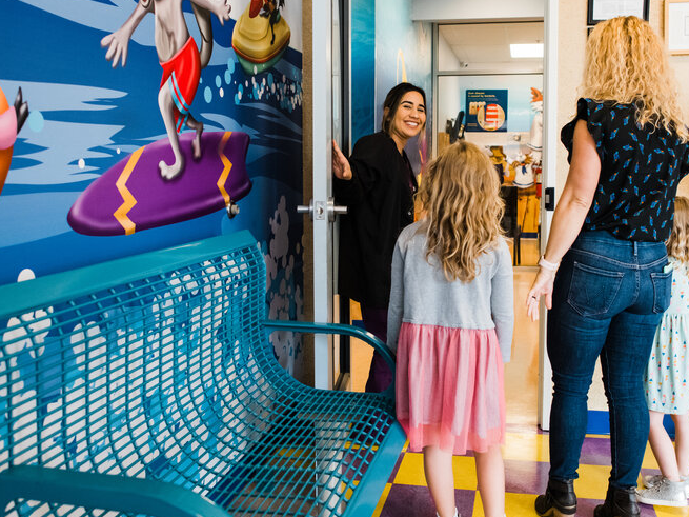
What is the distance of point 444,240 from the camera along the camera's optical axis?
170 cm

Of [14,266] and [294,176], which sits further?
[294,176]

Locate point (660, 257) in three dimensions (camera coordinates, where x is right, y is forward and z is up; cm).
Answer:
(94, 183, 0)

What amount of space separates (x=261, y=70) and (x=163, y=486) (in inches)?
67.7

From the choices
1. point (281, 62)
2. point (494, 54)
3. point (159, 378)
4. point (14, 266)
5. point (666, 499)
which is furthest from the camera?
point (494, 54)

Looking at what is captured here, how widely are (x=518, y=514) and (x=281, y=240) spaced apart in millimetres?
1341

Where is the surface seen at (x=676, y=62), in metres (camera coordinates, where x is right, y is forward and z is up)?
(1.41, 2.56, 0.83)

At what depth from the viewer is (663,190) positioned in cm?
179

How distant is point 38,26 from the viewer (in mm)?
1216

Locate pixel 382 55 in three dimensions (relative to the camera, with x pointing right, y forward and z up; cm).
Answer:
(25, 417, 135)

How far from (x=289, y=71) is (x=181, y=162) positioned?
1061 millimetres

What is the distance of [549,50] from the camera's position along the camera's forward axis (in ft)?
8.58

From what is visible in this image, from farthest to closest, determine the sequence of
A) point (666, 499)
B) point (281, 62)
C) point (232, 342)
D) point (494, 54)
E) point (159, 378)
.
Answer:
point (494, 54) → point (281, 62) → point (666, 499) → point (232, 342) → point (159, 378)

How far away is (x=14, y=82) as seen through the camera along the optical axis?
1.16 m

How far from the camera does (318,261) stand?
1.98 meters

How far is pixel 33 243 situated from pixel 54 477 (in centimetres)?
46

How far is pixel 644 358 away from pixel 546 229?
0.95m

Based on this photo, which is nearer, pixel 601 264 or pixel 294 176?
pixel 601 264

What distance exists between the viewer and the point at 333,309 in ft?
7.08

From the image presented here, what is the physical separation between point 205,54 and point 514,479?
183 cm

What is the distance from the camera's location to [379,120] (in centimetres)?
410

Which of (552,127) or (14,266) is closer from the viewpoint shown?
(14,266)

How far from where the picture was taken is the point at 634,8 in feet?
8.36
